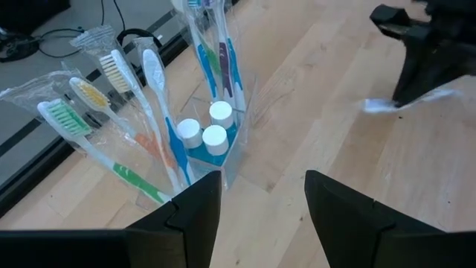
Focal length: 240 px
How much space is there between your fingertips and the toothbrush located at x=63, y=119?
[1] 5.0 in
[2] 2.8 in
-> [1] 5.0 in
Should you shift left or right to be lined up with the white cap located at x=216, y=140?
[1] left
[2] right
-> [1] left
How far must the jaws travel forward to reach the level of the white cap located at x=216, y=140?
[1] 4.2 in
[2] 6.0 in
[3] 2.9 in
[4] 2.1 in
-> [1] 4.2 in
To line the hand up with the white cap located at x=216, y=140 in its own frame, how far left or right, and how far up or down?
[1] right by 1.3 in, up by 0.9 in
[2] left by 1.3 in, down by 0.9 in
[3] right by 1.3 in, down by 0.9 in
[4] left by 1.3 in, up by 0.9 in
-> [2] left by 1.3 in, down by 0.9 in
